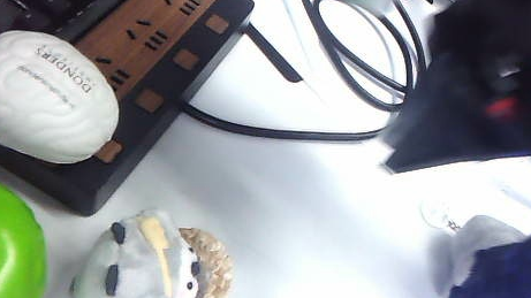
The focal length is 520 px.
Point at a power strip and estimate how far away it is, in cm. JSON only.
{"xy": [167, 37], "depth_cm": 35.3}
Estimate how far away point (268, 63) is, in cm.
43.1
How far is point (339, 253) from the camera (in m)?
0.364
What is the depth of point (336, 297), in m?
0.346
